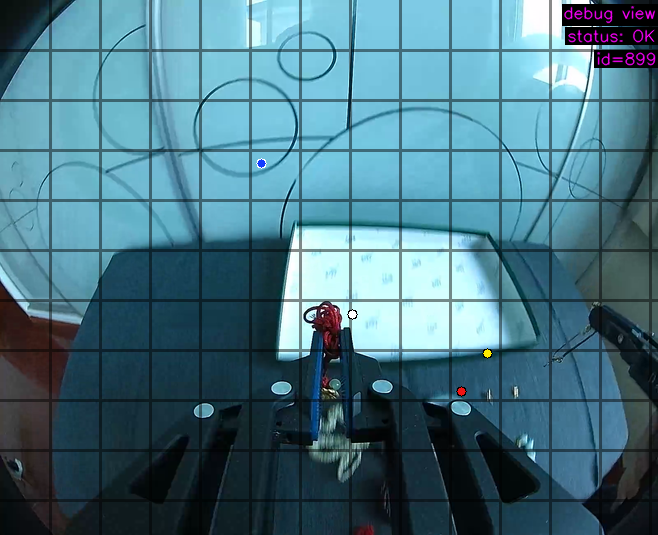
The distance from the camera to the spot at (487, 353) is 26 cm.
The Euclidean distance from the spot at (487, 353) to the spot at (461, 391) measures 7 cm.
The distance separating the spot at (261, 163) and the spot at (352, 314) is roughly 25 cm.
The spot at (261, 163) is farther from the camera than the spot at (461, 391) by 10 cm.
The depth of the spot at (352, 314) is 30 cm.
